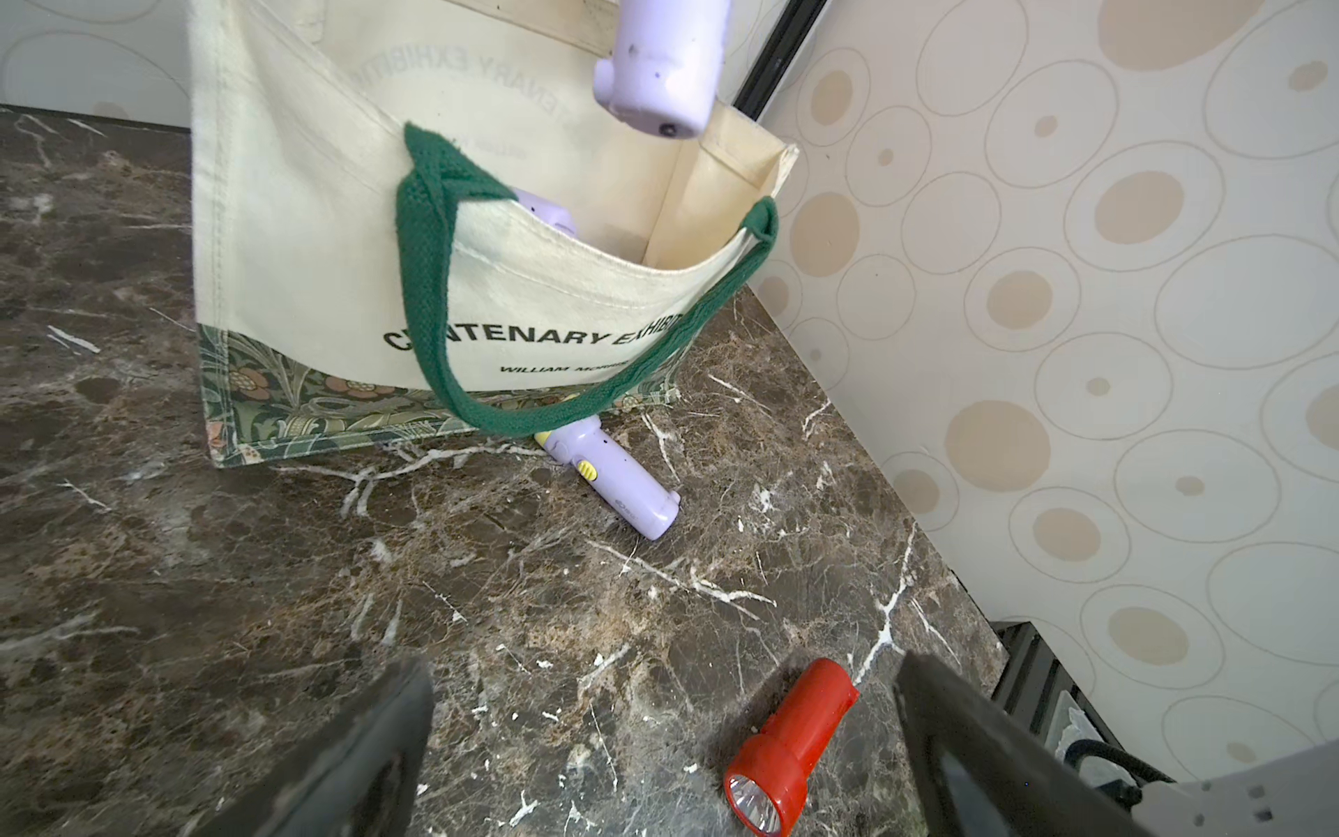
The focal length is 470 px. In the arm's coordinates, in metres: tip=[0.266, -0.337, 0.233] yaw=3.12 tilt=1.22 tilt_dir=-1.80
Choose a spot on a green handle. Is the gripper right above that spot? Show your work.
Green handle: pixel (443, 181)
Going straight down, the gripper lands at: (458, 780)
Offset right in the picture ≈ -0.077 m
Offset up in the picture ≈ 0.121 m
Picture right, in the arm's axes = (cos(yaw), sin(yaw)) = (cos(3.12), sin(3.12)) = (-1.000, 0.022)
Picture up, in the arm's axes = (-sin(yaw), cos(yaw)) = (-0.022, -1.000)
Move = offset right * picture right + offset up * picture up = -0.077 * (-1.000, 0.022) + 0.121 * (-0.022, -1.000) = (0.074, -0.123) m
Goal = tip + move = (0.266, -0.337) + (0.074, -0.123) = (0.340, -0.460) m
Length of the move = sqrt(0.074^2 + (-0.123)^2) = 0.144 m
Lined up (within 0.02 m)? 0.144 >= 0.02, so no
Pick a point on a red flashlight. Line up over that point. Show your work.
Red flashlight: pixel (769, 771)
Going straight down, the gripper lands at: (458, 780)
Offset right in the picture ≈ 0.170 m
Offset up in the picture ≈ 0.006 m
Picture right, in the arm's axes = (cos(yaw), sin(yaw)) = (cos(3.12), sin(3.12)) = (-1.000, 0.022)
Picture up, in the arm's axes = (-sin(yaw), cos(yaw)) = (-0.022, -1.000)
Move = offset right * picture right + offset up * picture up = 0.170 * (-1.000, 0.022) + 0.006 * (-0.022, -1.000) = (-0.170, -0.002) m
Goal = tip + move = (0.266, -0.337) + (-0.170, -0.002) = (0.096, -0.339) m
Length of the move = sqrt((-0.170)^2 + (-0.002)^2) = 0.170 m
Lined up already (within 0.02 m)? 0.170 >= 0.02, so no
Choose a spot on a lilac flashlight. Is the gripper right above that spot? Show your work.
Lilac flashlight: pixel (657, 79)
Going straight down, the gripper lands at: (458, 780)
Offset right in the picture ≈ -0.027 m (as if seen from straight overhead; perspective puts the point's pixel right of the landing spot)
Offset up in the picture ≈ 0.150 m
Picture right, in the arm's axes = (cos(yaw), sin(yaw)) = (cos(3.12), sin(3.12)) = (-1.000, 0.022)
Picture up, in the arm's axes = (-sin(yaw), cos(yaw)) = (-0.022, -1.000)
Move = offset right * picture right + offset up * picture up = -0.027 * (-1.000, 0.022) + 0.150 * (-0.022, -1.000) = (0.024, -0.151) m
Goal = tip + move = (0.266, -0.337) + (0.024, -0.151) = (0.290, -0.488) m
Length of the move = sqrt(0.024^2 + (-0.151)^2) = 0.153 m
Lined up (within 0.02 m)? 0.153 >= 0.02, so no
